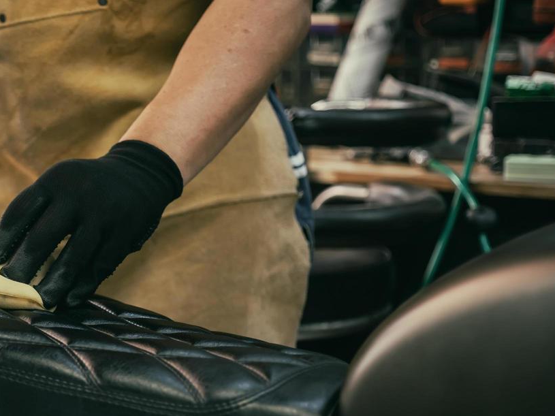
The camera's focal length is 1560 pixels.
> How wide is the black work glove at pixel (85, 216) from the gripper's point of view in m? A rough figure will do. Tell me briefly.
Looks like 0.1 meters.
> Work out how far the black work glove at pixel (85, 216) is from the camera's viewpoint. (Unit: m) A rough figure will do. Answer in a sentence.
It's about 1.2 meters away.
